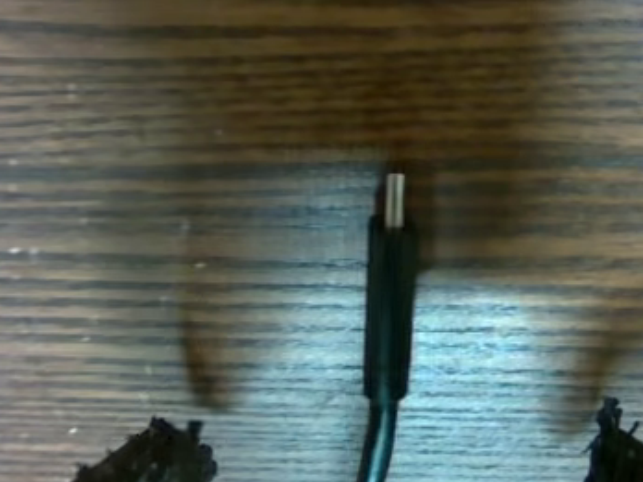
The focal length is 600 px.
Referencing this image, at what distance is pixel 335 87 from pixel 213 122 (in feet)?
0.059

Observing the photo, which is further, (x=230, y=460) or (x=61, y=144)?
(x=230, y=460)

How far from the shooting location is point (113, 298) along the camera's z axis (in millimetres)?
102

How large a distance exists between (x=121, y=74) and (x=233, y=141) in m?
0.017

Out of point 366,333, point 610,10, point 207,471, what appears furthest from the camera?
point 207,471

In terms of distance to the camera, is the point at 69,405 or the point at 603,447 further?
the point at 69,405

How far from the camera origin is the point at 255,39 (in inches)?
3.14

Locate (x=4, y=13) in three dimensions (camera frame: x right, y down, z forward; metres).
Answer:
(-0.041, -0.030, 0.084)

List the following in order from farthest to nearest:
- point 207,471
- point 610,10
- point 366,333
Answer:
1. point 207,471
2. point 366,333
3. point 610,10

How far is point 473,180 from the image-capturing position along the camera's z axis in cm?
8.4

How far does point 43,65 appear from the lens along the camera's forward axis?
3.39 inches

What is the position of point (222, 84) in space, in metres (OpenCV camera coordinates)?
(-0.013, -0.021, 0.083)

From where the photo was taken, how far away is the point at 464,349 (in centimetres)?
9.6

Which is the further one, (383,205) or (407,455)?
(407,455)

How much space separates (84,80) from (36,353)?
50mm

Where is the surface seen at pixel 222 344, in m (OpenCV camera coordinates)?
(-0.016, 0.017, 0.103)

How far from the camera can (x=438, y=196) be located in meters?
0.085

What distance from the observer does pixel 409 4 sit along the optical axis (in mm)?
75

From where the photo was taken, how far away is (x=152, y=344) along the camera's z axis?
105 millimetres

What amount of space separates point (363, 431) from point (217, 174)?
0.172ft

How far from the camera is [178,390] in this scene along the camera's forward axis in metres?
0.109

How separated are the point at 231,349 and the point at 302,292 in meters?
0.017
